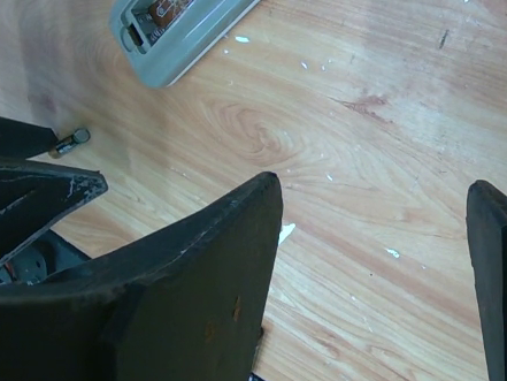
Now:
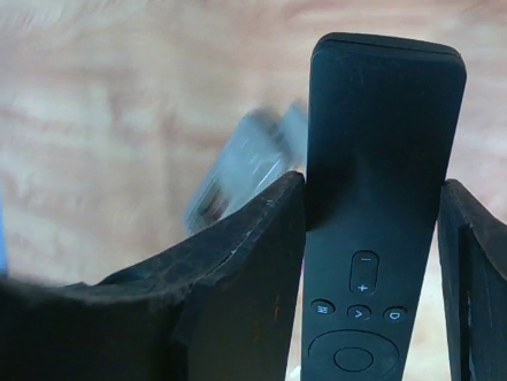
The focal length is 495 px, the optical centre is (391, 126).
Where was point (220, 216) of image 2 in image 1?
[174, 20]
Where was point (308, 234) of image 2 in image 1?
moved
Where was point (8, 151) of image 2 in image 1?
out of view
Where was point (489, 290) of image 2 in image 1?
on the gripper
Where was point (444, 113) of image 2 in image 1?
moved
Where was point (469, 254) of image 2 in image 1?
on the gripper
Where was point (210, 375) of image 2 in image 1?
on the gripper
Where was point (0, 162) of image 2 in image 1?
out of view
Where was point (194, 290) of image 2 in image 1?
on the gripper
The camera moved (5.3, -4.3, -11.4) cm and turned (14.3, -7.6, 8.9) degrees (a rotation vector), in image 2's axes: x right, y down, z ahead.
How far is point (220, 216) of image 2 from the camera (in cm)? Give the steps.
Match in image 1: (174, 20)
Lens distortion: small
Corrected for the turn = (174, 20) rotated by (-14.3, 7.6, -8.9) degrees = (247, 174)
Shift in y = 174 - 216 = -42 px
Pixels from centre = 174 - 126 = 48 px
Depth = (focal length * move down - pixels from centre * move ahead) / shift = (495 * (-4.3) - 48 * (-11.4)) / (-42) = (-2128.5 - (-547.2)) / (-42) = -1581.3 / (-42) = 37.6 cm
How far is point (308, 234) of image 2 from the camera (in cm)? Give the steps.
Match in image 1: it moved, so can't triangulate
Estimated depth ≈ 14.4 cm
